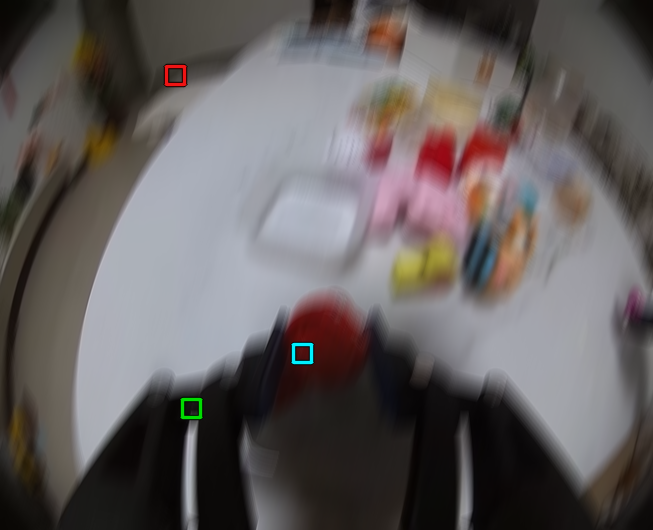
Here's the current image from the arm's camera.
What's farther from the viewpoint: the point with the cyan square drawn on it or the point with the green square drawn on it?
the point with the cyan square drawn on it
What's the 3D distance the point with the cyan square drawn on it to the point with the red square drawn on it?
4.089 m
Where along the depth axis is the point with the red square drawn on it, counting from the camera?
2.278 m
